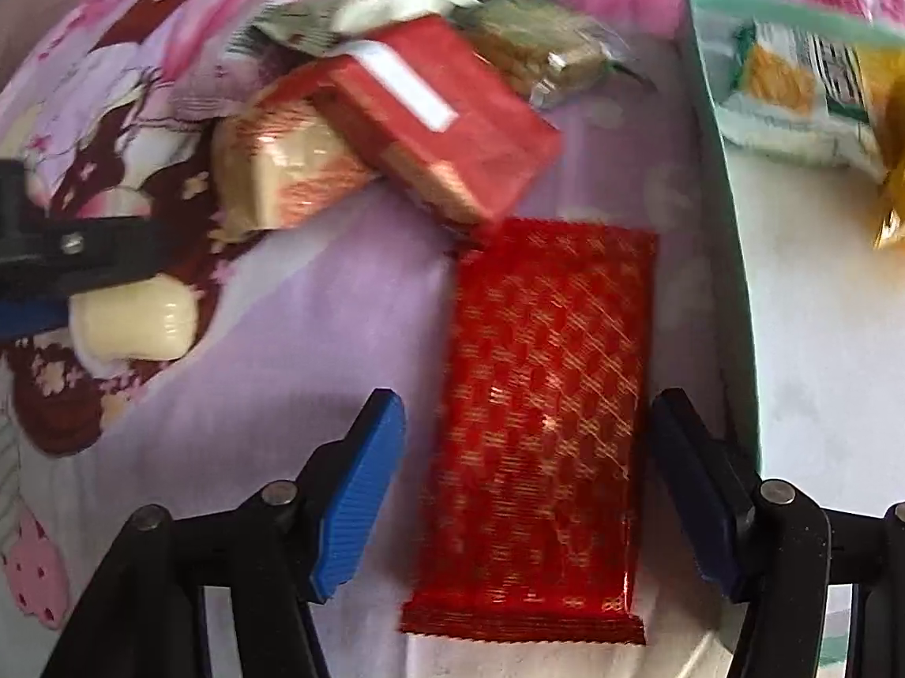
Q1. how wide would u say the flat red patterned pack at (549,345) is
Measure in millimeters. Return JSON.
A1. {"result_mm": 52}

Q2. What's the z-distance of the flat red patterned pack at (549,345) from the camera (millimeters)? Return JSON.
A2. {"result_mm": 127}

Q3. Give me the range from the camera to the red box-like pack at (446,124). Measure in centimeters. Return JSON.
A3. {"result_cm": 12.6}

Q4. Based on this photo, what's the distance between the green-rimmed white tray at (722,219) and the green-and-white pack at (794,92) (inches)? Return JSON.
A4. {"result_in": 2.3}

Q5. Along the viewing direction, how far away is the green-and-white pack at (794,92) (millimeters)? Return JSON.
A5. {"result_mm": 140}

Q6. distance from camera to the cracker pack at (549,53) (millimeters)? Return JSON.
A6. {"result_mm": 149}

